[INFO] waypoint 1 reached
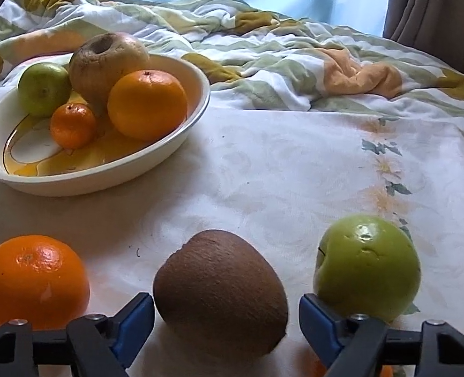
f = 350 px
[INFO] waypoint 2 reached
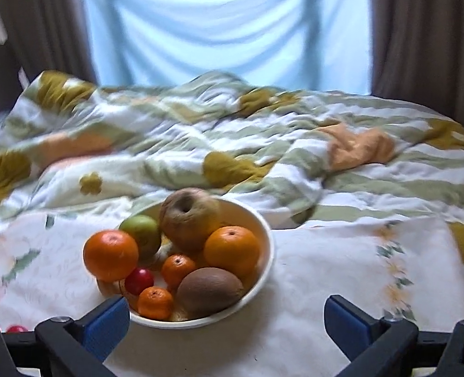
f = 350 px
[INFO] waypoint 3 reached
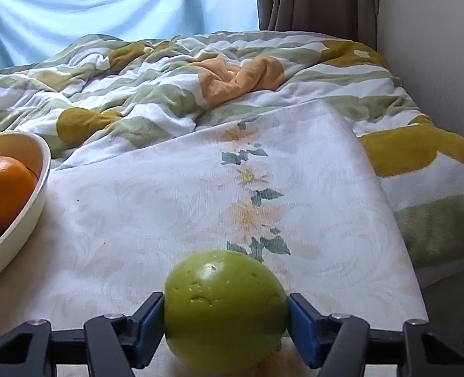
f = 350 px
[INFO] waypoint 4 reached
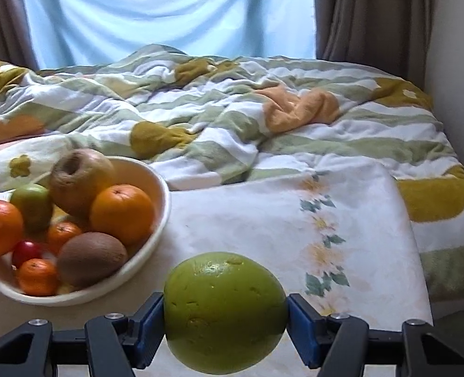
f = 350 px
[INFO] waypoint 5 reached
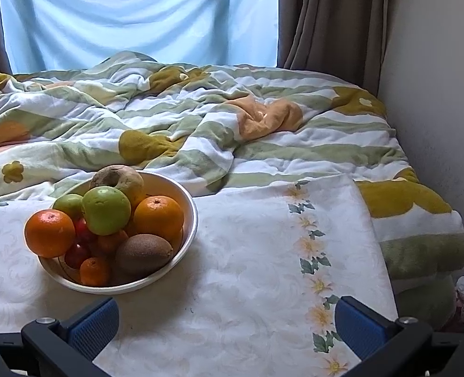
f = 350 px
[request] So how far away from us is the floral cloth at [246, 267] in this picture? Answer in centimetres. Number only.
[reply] 39.0
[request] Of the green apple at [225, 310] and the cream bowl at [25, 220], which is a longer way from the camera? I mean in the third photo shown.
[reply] cream bowl
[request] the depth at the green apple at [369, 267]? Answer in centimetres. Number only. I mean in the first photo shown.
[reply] 14.1
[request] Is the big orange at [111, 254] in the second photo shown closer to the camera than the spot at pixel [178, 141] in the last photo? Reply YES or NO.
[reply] YES
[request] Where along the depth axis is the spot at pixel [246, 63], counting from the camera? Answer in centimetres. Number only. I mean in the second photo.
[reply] 151.2
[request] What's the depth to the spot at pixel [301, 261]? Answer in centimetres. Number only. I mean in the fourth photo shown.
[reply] 29.3
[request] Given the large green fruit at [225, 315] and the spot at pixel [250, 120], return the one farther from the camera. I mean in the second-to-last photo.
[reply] spot at pixel [250, 120]
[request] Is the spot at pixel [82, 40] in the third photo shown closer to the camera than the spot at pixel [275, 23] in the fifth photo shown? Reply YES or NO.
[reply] YES
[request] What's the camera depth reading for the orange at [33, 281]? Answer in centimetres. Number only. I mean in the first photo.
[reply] 13.0
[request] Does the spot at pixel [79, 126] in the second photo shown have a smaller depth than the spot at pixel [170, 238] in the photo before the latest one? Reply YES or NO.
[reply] NO
